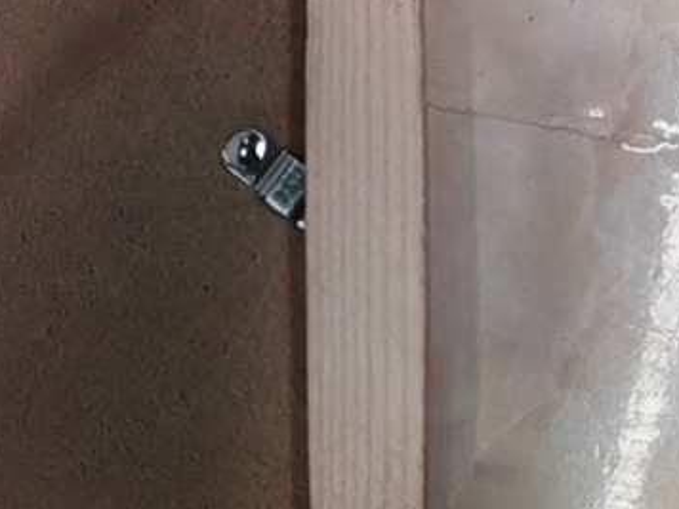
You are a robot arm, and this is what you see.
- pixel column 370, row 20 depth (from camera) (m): 0.103
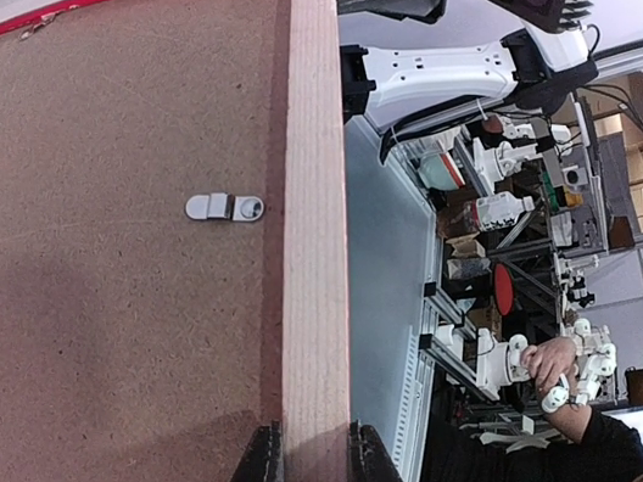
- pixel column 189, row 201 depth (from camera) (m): 0.118
